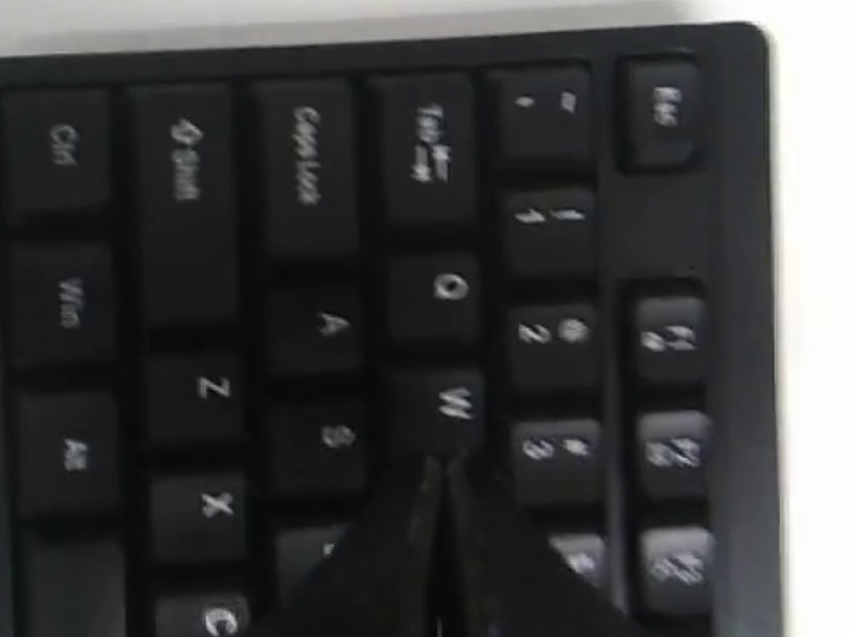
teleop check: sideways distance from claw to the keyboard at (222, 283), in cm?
3cm to the left.

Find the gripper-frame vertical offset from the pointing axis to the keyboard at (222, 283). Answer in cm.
3cm up.

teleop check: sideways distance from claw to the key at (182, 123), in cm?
4cm to the left.

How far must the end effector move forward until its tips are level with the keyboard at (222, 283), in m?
0.03m.

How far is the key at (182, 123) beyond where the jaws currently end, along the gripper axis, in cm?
4cm.

